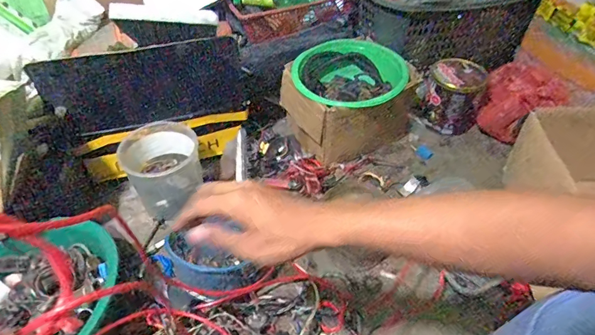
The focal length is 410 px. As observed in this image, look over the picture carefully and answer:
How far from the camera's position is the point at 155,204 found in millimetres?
908

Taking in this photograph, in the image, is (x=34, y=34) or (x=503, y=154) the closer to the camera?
(x=34, y=34)

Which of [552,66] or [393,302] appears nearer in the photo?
[393,302]

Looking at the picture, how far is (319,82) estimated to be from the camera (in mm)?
993

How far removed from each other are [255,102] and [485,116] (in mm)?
578

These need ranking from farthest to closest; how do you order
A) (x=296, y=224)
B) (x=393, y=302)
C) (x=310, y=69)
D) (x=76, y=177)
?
(x=310, y=69) > (x=76, y=177) > (x=393, y=302) > (x=296, y=224)

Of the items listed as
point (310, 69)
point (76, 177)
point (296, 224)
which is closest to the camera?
point (296, 224)

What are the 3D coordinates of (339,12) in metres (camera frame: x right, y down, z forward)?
(0.104, -0.387, 1.030)

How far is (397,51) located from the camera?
3.367ft

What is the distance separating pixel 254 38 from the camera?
40.47 inches

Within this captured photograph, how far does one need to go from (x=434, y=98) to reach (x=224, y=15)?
1.844 feet

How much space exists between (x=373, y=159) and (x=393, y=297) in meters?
0.366

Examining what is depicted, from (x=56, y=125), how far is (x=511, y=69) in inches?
42.72

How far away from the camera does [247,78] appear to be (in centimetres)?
101.6

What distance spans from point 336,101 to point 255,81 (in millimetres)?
225

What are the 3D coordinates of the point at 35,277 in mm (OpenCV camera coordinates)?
(-425, 179, 670)

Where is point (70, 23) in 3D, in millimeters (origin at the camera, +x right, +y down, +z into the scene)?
(-527, -334, 960)

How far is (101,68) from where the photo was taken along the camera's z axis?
2.808 feet

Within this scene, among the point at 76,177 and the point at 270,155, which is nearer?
the point at 76,177

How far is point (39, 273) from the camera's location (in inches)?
26.59

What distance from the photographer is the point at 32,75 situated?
78.7 centimetres

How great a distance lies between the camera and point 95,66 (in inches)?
33.39

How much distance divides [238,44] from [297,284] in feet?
1.926
